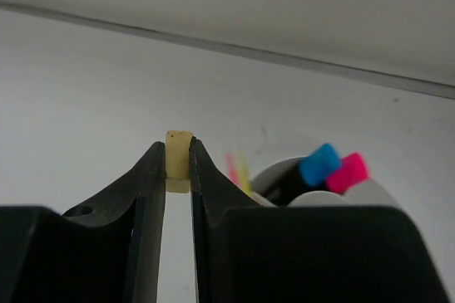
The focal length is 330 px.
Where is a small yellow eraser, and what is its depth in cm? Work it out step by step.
Position in the image: (178, 140)
Endpoints: (176, 192), (179, 131)
Apparent size = sqrt((179 - 176)**2 + (192 - 131)**2) = 61 px
Actual size ~ 2.8 cm
Distance from the camera = focal length * actual size / apparent size = 330 * 2.8 / 61 = 15.1 cm
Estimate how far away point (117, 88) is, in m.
0.511
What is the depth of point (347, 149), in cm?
39.8
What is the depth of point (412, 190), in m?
0.360
